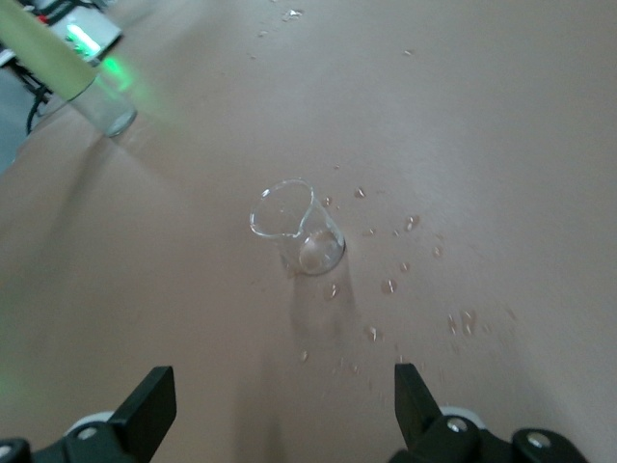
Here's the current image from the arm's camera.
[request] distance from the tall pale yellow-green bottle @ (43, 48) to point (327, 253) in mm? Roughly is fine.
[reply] 552 mm.
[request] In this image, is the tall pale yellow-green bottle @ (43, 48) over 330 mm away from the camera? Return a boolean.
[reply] True
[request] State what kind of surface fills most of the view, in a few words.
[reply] A smooth beige-brown tabletop
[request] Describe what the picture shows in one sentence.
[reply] A small clear cup sits among scattered water droplets in front of two black gripper fingers, with a pale yellow-green and clear cylindrical object and some electronics at the top left.
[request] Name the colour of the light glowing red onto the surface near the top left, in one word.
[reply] Green
